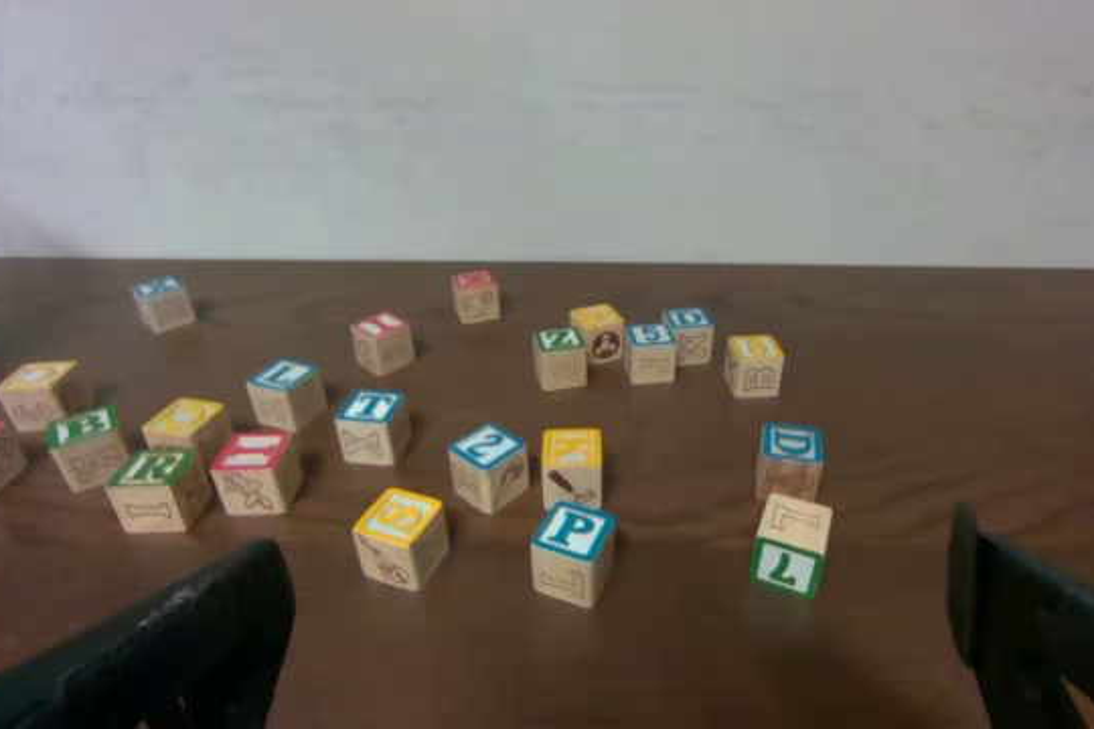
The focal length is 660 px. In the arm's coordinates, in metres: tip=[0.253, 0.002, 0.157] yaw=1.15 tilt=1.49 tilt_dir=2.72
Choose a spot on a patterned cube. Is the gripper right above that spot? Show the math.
Patterned cube: pixel (487, 456)
Spot straight below the gripper: below the picture
Offset right in the picture ≈ -0.066 m
Offset up in the picture ≈ 0.201 m
Picture right, in the arm's axes = (cos(yaw), sin(yaw)) = (cos(1.15), sin(1.15)) = (0.408, 0.913)
Picture up, in the arm's axes = (-sin(yaw), cos(yaw)) = (-0.913, 0.408)
Move = offset right × picture right + offset up × picture up = -0.066 × (0.408, 0.913) + 0.201 × (-0.913, 0.408) = (-0.210, 0.022) m
New position = tip + move = (0.253, 0.002) + (-0.210, 0.022) = (0.043, 0.024) m
Distance to move = √((-0.210)² + 0.022²) = 0.211 m
Lined up (within 0.02 m)? 0.211 ≥ 0.02, so no
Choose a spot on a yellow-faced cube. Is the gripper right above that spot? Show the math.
Yellow-faced cube: pixel (572, 444)
Spot straight below the gripper: below the picture
Offset right in the picture ≈ -0.024 m
Offset up in the picture ≈ 0.212 m
Picture right, in the arm's axes = (cos(yaw), sin(yaw)) = (cos(1.15), sin(1.15)) = (0.408, 0.913)
Picture up, in the arm's axes = (-sin(yaw), cos(yaw)) = (-0.913, 0.408)
Move = offset right × picture right + offset up × picture up = -0.024 × (0.408, 0.913) + 0.212 × (-0.913, 0.408) = (-0.203, 0.065) m
New position = tip + move = (0.253, 0.002) + (-0.203, 0.065) = (0.050, 0.067) m
Distance to move = √((-0.203)² + 0.065²) = 0.213 m
Lined up (within 0.02 m)? 0.213 ≥ 0.02, so no
